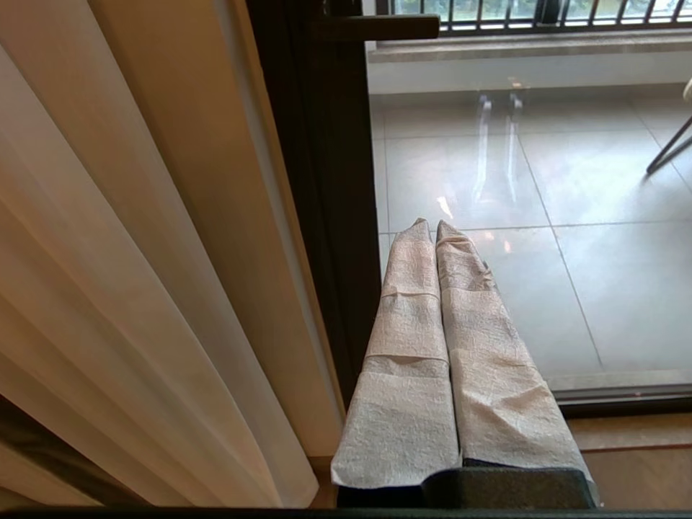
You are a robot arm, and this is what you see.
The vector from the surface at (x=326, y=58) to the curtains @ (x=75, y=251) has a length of 28.7 centimetres.
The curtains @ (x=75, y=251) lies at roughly 39.8 centimetres from the camera.
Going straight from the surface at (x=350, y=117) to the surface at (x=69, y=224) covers 28.7 centimetres.
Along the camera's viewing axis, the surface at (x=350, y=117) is 52.1 centimetres out.
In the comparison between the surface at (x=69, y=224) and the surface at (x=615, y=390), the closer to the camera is the surface at (x=69, y=224).
